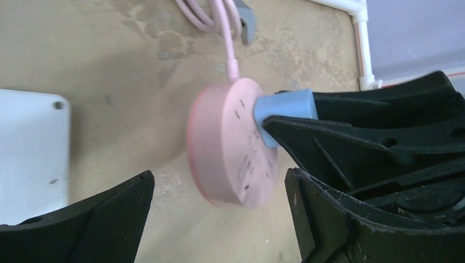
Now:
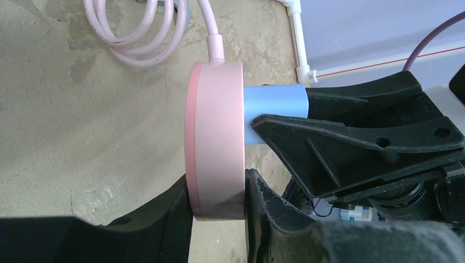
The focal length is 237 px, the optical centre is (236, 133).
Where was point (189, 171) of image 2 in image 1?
moved
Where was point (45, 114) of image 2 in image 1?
[138, 110]
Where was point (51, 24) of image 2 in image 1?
[148, 40]
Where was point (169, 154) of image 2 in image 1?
hidden
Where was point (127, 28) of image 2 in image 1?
[202, 42]
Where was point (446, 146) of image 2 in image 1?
moved
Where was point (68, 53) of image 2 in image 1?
[157, 63]
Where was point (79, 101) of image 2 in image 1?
[162, 101]
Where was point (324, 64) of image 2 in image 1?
[393, 73]
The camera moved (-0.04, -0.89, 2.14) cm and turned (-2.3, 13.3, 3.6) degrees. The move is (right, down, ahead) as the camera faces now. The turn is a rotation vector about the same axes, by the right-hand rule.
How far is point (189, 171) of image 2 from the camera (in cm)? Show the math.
Same point in image 1: it moved, so can't triangulate
Depth ≈ 10.9 cm
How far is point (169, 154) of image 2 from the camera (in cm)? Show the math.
Same point in image 1: hidden, so can't triangulate
Depth ≈ 27.9 cm
